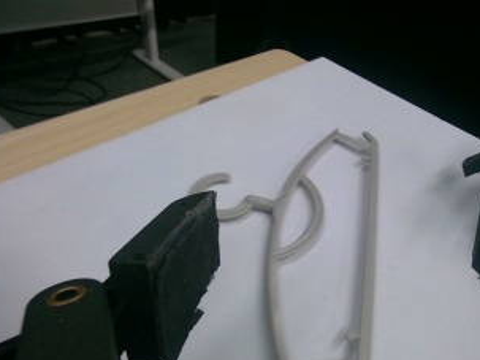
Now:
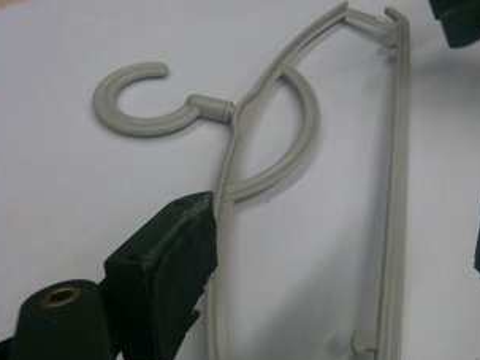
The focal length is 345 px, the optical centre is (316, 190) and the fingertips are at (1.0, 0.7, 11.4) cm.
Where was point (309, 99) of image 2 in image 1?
[317, 197]
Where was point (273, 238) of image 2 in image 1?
[300, 282]
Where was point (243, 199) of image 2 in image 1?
[282, 259]
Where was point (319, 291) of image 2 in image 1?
[327, 309]
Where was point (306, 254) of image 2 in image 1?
[319, 290]
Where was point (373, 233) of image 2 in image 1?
[356, 279]
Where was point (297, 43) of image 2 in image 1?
[308, 158]
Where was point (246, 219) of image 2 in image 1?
[284, 271]
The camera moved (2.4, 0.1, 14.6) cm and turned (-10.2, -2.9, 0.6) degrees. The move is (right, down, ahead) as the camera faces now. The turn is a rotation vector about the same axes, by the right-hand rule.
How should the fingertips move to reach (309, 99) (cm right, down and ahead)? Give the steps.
In image 1: (317, 197)
Lens distortion: small
Without the rotation = (317, 197) rotated by (10.2, 2.9, -0.6) degrees = (334, 135)
Parallax in y = 135 - 99 = 36 px
Pixels from centre = 135 - 190 = -55 px
Depth = (focal length · move down - pixels from centre · move ahead) / parallax = (345 · 0.1 - (-55) · 14.6) / 36 = (34.5 - (-803)) / 36 = 837.5 / 36 = 23.3 cm
Right of the camera = (x - centre x) · depth / focal length = (309 - 316) · 23.3 / 345 = -0.5 cm
Down from the camera = (y - centre y) · depth / focal length = (99 - 190) · 23.3 / 345 = -6.1 cm
From the fingertips = (right, down, depth) - fingertips = (-0.5, -6.1, 23.3) - (1.0, 0.7, 11.4) = (-1.5, -6.8, 11.9) cm
Between the fingers? no
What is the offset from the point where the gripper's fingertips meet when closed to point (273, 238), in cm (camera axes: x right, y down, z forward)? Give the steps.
In image 1: (300, 282)
Lens distortion: small
Without the rotation = (300, 282) rotated by (10.2, 2.9, -0.6) degrees = (318, 219)
Parallax in x = 318 - 273 = 45 px
Pixels from centre = 318 - 316 = 2 px
Depth = (focal length · move right - pixels from centre · move ahead) / parallax = (345 · 2.4 - 2 · 14.6) / 45 = (828 - 29.2) / 45 = 798.8 / 45 = 17.8 cm
Right of the camera = (x - centre x) · depth / focal length = (273 - 316) · 17.8 / 345 = -2.2 cm
Down from the camera = (y - centre y) · depth / focal length = (238 - 190) · 17.8 / 345 = 2.5 cm
From the fingertips = (right, down, depth) - fingertips = (-2.2, 2.5, 17.8) - (1.0, 0.7, 11.4) = (-3.2, 1.8, 6.4) cm
Between the fingers? no
